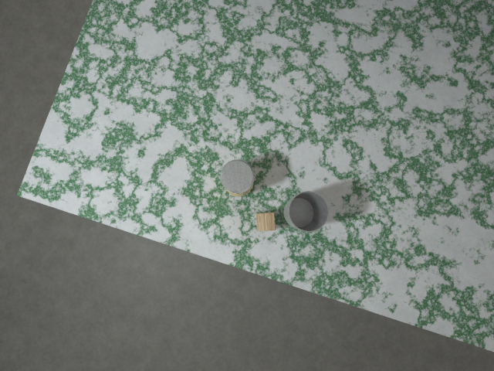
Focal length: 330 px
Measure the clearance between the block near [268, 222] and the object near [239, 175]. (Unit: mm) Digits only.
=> 52
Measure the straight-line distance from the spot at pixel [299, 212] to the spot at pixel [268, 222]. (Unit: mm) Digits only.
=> 90
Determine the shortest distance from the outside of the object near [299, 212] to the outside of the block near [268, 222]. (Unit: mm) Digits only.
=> 23
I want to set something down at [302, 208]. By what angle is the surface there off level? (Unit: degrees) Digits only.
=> 0
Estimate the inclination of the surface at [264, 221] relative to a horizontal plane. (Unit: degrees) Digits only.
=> 0
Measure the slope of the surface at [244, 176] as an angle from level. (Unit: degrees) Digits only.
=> 0
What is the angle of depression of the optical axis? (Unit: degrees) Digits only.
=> 84
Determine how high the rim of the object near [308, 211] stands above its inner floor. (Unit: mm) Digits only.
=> 127
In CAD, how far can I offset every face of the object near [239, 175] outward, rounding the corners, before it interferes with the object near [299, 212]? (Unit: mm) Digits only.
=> 87
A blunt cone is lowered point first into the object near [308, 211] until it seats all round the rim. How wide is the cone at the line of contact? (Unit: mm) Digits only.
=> 80
